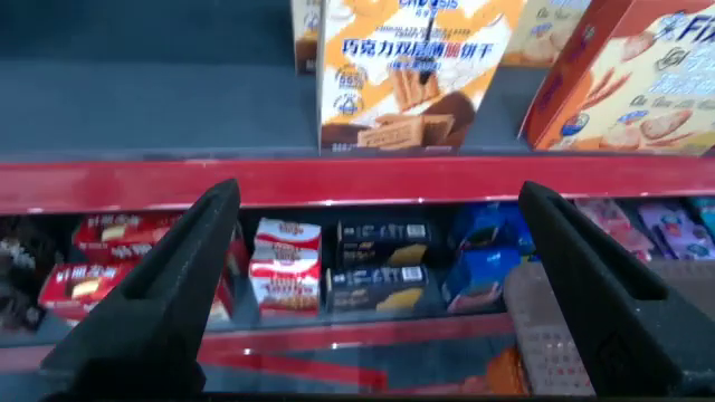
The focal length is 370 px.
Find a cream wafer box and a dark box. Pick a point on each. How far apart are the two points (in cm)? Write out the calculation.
Cream wafer box: at (410, 51), depth ≈ 22.5 cm
Dark box: at (385, 288), depth ≈ 58.1 cm
Difference across the image ≈ 23.4 cm
Depth difference = 58.1 − 22.5 = 35.6 cm
Distance = √(difference across the image² + depth difference²) = √(23.4² + 35.6²) = 42.6 cm
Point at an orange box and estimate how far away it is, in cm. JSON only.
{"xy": [623, 99], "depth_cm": 28.2}
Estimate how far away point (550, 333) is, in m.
0.295
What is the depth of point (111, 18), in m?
0.391
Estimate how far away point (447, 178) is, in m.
0.314
